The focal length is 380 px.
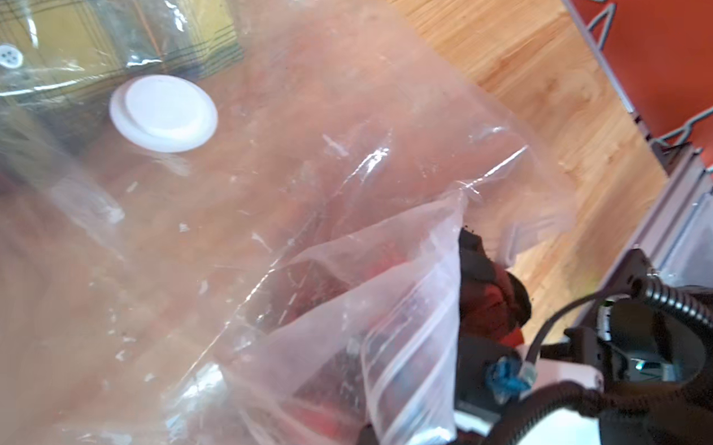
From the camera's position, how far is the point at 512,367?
162 millimetres

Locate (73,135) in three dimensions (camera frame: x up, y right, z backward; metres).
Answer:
(0.057, -0.196, -0.282)

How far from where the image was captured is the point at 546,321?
39.0 cm

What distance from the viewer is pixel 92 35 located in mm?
296

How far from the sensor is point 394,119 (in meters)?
0.369

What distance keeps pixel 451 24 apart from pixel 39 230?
403 mm

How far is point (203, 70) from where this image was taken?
1.042ft

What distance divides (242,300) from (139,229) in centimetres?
8.7

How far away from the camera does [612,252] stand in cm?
44.1

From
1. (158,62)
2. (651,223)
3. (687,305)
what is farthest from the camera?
(651,223)

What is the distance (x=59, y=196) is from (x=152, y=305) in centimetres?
9.1

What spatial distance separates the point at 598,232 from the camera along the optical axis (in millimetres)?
438

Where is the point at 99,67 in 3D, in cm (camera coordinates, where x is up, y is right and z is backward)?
(10.6, -18.6, -29.4)

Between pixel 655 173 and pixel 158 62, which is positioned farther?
pixel 655 173

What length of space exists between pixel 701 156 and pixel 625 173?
0.593 ft

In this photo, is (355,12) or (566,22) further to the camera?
(566,22)

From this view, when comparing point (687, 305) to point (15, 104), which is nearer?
point (687, 305)

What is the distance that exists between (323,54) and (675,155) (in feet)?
1.769

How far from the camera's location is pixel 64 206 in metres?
0.273

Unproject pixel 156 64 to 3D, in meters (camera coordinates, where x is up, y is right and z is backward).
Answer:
(0.114, -0.152, -0.307)

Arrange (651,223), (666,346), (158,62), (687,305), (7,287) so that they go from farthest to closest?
(651,223), (666,346), (158,62), (7,287), (687,305)

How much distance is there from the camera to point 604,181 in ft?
1.496

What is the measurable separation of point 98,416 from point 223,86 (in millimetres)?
240
